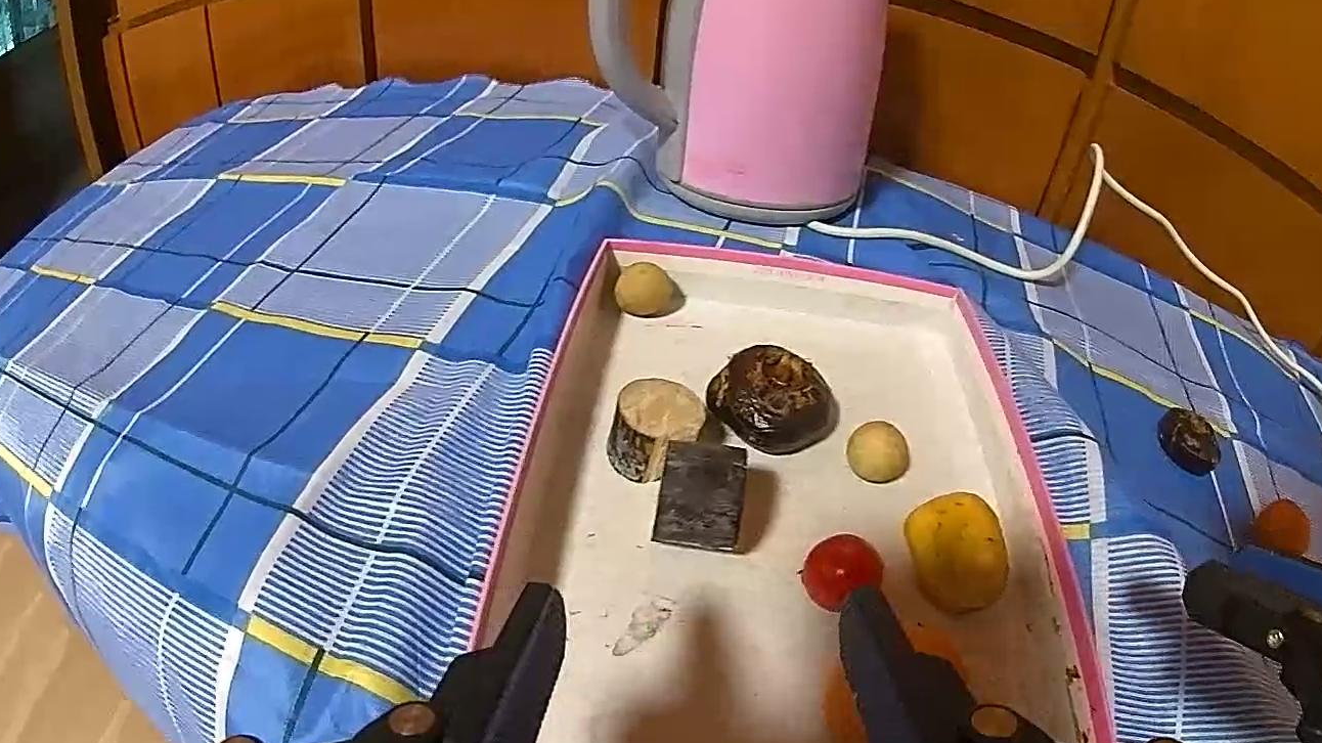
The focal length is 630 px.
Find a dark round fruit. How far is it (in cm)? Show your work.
Pixel: (773, 399)
Edge pixels: (729, 361), (820, 440)
Apparent size = √((820 − 729)² + (440 − 361)²) = 121 px
Actual size ≈ 4.9 cm
Distance = focal length × actual size ÷ apparent size = 630 × 4.9 ÷ 121 = 25.5 cm
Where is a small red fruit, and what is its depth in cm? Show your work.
Pixel: (841, 570)
Edge pixels: (804, 590), (875, 548)
Apparent size = √((875 − 804)² + (590 − 548)²) = 82 px
Actual size ≈ 2.7 cm
Distance = focal length × actual size ÷ apparent size = 630 × 2.7 ÷ 82 = 20.7 cm
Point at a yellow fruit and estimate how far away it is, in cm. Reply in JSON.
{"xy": [957, 550], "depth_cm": 20.4}
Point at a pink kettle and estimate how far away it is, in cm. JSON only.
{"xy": [767, 36], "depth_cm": 30.3}
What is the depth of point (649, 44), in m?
0.509
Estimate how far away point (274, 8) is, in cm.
55.1
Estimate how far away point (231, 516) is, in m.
0.198
